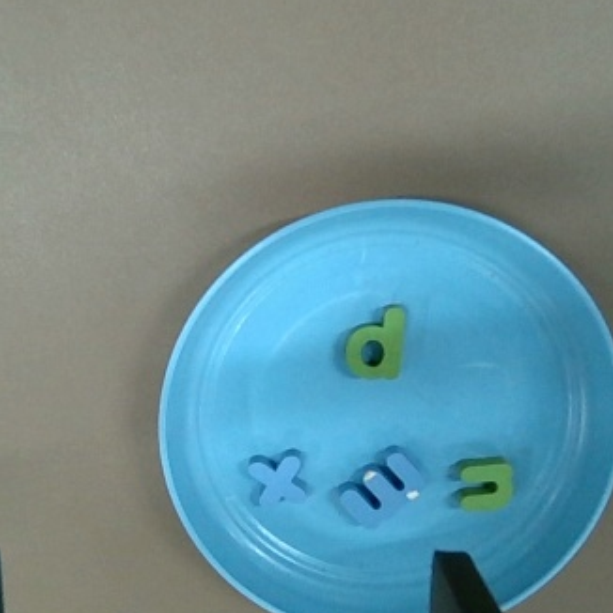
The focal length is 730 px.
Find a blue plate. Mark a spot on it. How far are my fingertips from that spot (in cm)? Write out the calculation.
Where the fingertips would meet: pixel (216, 592), depth: about 16.4 cm
Blue plate: pixel (395, 382), depth: about 33.0 cm
Ahead = object depth - fingertip depth = 33.0 - 16.4 = 16.6 cm
Right of the fingertips: about 7.1 cm
Down from the fingertips: about -3.2 cm
Distance = sqrt(ahead^2 + right^2 + down^2) = sqrt(16.6^2 + 7.1^2 + (-3.2)^2) = 18.3 cm
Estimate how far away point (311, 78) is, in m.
0.309
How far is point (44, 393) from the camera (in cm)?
33.9
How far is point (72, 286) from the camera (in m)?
0.329
